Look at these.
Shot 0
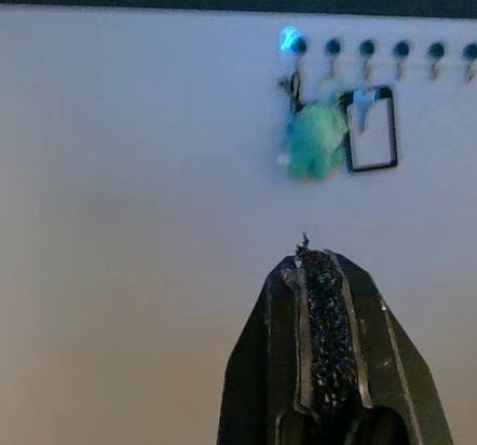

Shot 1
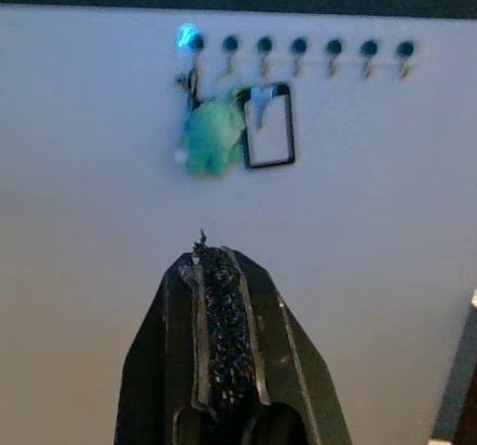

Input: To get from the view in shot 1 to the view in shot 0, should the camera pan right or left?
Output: left
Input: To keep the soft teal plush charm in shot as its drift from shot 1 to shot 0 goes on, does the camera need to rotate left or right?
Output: right
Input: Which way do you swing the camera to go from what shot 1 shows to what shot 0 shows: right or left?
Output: left
